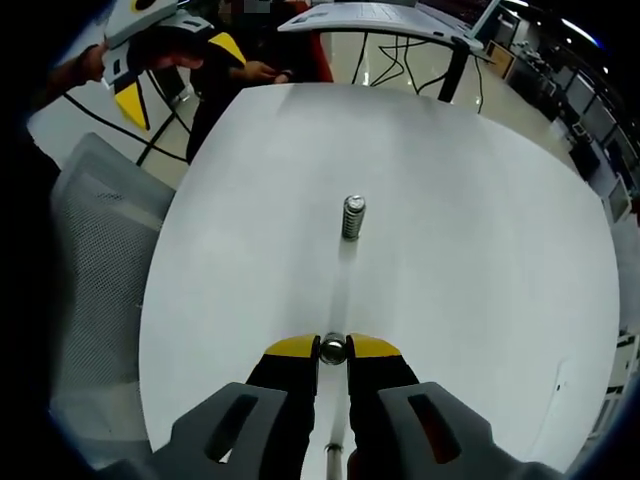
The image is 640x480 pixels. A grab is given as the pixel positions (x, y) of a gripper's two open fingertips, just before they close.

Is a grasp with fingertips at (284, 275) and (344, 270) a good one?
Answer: No

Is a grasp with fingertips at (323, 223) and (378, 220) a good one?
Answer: Yes

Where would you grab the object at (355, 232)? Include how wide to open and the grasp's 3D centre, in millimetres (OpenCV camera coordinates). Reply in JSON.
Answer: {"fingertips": [[345, 195], [359, 252]], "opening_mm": 52, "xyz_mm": [19, -18, 169]}

